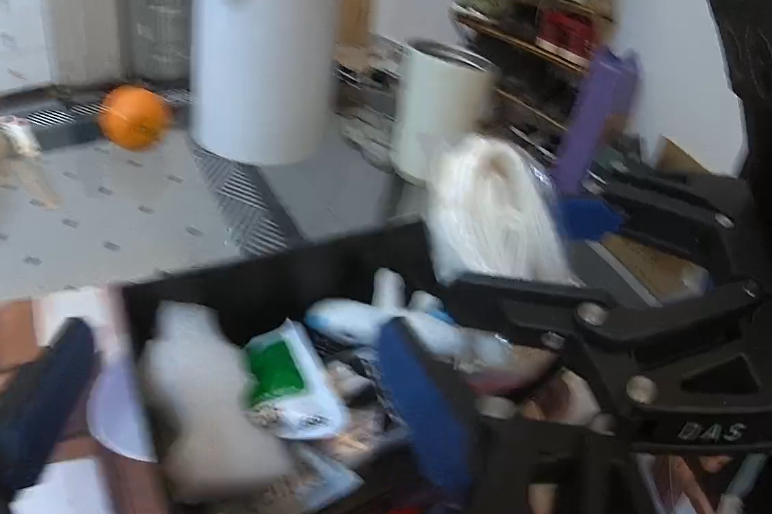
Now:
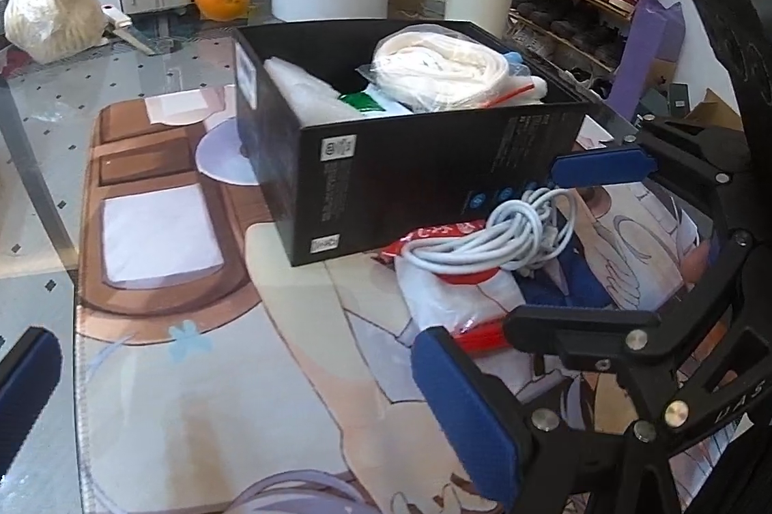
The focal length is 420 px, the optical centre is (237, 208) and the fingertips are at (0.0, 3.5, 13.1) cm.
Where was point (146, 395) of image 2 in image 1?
out of view
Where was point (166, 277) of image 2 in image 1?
out of view
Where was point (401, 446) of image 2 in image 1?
out of view
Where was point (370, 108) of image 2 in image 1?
[283, 390]
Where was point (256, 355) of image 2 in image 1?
out of view
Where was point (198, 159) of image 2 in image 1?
[92, 416]
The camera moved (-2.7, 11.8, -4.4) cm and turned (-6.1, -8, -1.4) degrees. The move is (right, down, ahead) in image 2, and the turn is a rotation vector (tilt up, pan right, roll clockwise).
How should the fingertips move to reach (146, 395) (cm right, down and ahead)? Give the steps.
Match in image 1: out of view, so can't triangulate
Depth by eye ≈ 14.9 cm
Right of the camera ≈ -3.6 cm
Down from the camera ≈ 7.3 cm
Offset = (right, down, depth) - fingertips = (-3.6, 7.3, 14.9) - (0.0, 3.5, 13.1) = (-3.6, 3.8, 1.8) cm
If I closed now, would that point be between the fingertips? no
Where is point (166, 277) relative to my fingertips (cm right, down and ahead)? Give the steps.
Match in image 1: out of view, so can't triangulate
Depth by eye ≈ 19.1 cm
Right of the camera = (x - centre x) * depth / focal length = (166 - 237) * 19.1 / 420 = -3.2 cm
Down from the camera = (y - centre y) * depth / focal length = (277 - 208) * 19.1 / 420 = 3.1 cm
Offset = (right, down, depth) - fingertips = (-3.2, 3.1, 19.1) - (0.0, 3.5, 13.1) = (-3.2, -0.4, 6.0) cm
If I closed now, would that point be between the fingertips? no
